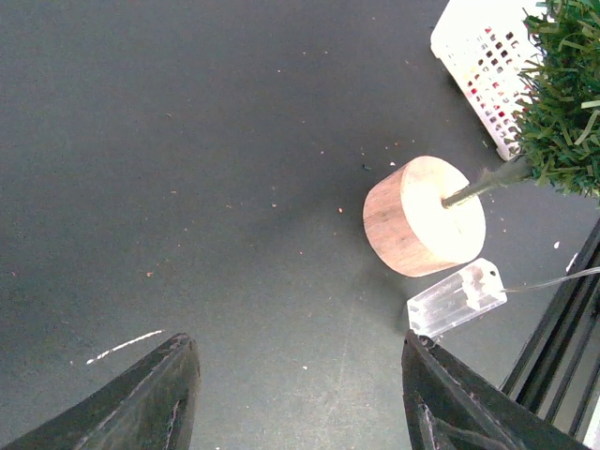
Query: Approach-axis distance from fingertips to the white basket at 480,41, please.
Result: 0.382 metres
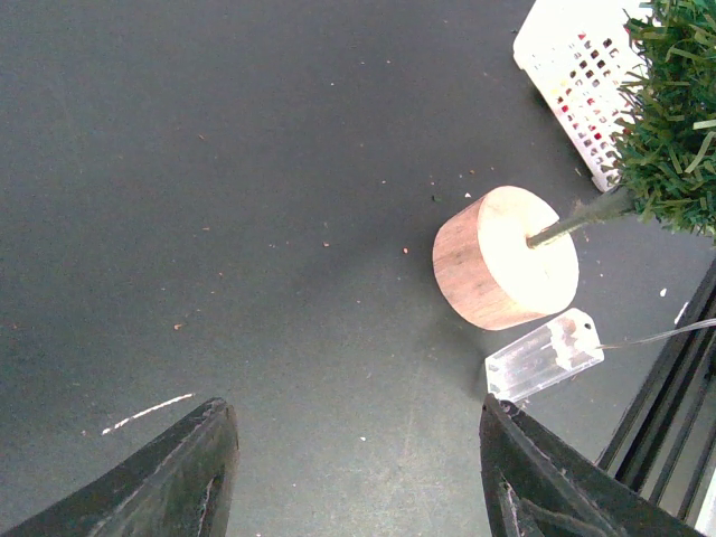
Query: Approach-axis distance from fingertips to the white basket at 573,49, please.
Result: 0.382 metres
